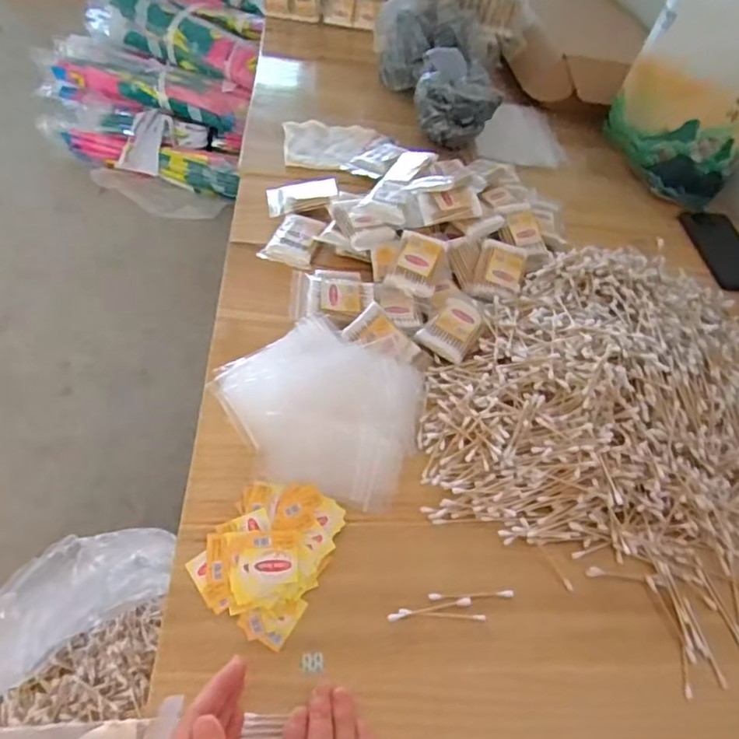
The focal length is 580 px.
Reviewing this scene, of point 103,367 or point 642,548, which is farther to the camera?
point 103,367

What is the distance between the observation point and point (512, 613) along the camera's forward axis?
465 mm

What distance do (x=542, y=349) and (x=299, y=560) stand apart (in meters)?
0.301

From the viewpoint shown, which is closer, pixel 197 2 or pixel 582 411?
pixel 582 411

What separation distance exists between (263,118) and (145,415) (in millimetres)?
573

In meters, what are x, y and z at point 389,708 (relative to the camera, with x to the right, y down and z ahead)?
(0.014, 0.243, 0.416)

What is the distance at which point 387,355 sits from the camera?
58.2 cm

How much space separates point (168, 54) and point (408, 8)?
2.655 ft

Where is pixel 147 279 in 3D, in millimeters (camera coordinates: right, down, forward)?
(-488, -197, 1275)

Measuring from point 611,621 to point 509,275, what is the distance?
37.3cm

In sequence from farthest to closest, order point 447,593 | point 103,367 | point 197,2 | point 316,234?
point 197,2, point 103,367, point 316,234, point 447,593

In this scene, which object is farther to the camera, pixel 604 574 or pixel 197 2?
pixel 197 2

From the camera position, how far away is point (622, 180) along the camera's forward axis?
86.9 centimetres

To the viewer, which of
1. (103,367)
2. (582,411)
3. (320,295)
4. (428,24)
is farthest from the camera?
(103,367)

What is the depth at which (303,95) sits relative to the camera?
952 mm

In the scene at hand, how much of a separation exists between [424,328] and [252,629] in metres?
0.329

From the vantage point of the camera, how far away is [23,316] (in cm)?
122.6

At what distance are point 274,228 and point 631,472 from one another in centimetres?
48.7

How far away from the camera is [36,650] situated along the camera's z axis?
2.329 ft

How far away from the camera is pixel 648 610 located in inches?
18.37

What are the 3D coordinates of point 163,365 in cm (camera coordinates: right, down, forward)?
(-41.5, -0.7, 117.2)

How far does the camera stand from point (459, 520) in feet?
1.655

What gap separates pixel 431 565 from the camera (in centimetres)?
47.9
